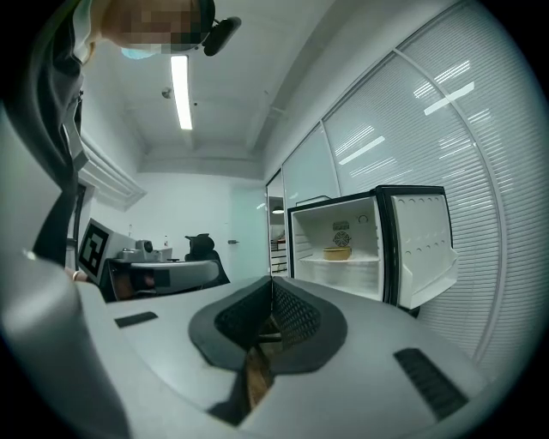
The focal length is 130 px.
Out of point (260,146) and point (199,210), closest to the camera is point (199,210).
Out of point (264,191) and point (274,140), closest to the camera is point (274,140).
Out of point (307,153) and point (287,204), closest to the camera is point (307,153).
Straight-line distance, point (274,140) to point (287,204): 158 centimetres.
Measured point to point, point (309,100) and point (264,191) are 209 centimetres apart.
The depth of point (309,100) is 145 centimetres.
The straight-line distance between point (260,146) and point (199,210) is 218 centimetres.
